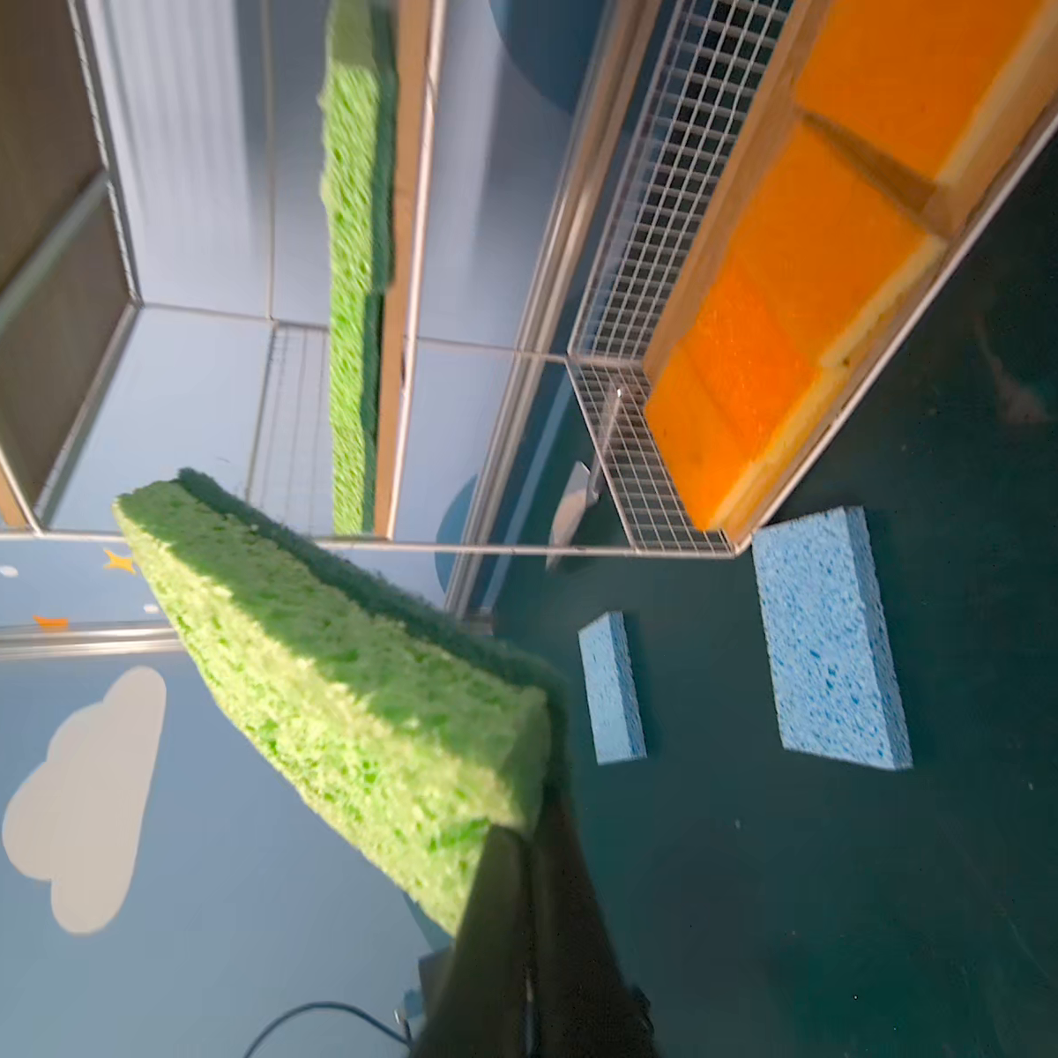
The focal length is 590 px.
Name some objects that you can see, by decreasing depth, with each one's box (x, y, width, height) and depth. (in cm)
1. blue sponge: [578, 612, 68, 152]; 55.9 cm
2. blue sponge: [753, 508, 160, 262]; 31.5 cm
3. orange sponge: [646, 124, 295, 407]; 30.2 cm

